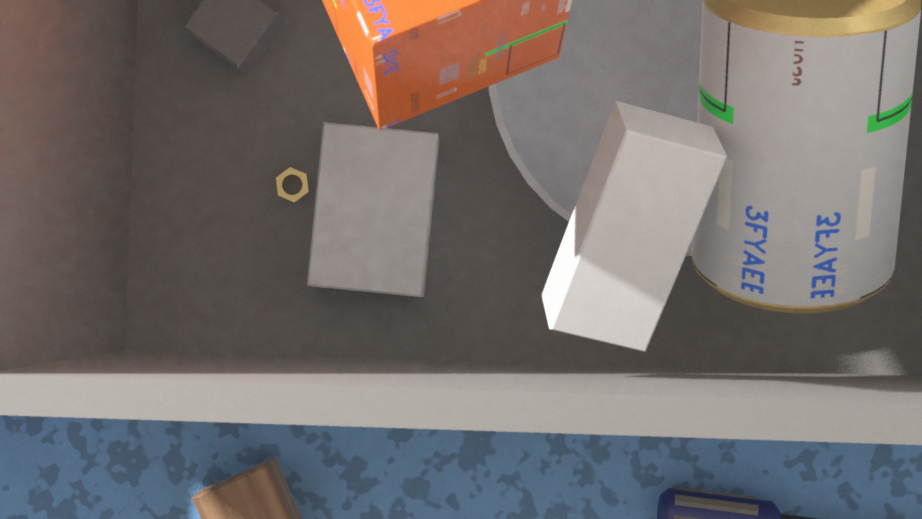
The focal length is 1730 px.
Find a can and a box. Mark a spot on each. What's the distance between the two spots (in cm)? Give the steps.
Can: pixel (805, 148), depth ≈ 58.5 cm
Box: pixel (632, 225), depth ≈ 59.3 cm
Offset in the image plane ≈ 6.3 cm
Depth offset = 59.3 - 58.5 = 0.8 cm
Straight-line distance = √(offset in the image plane² + depth offset²) = √(6.3² + 0.8²) = 6.4 cm
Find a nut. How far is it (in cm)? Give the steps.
Position in the image: (282, 180)
Edges: (276, 177), (309, 192)
Size in pixels = √((309 - 276)² + (192 - 177)²) = 36 px
Physical size ≈ 1.5 cm
Depth = focal length · physical size / size in pixels = 1730 · 1.5 / 36 = 72.1 cm
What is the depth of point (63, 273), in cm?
61.0
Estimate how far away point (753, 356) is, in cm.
72.8
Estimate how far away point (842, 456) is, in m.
0.73
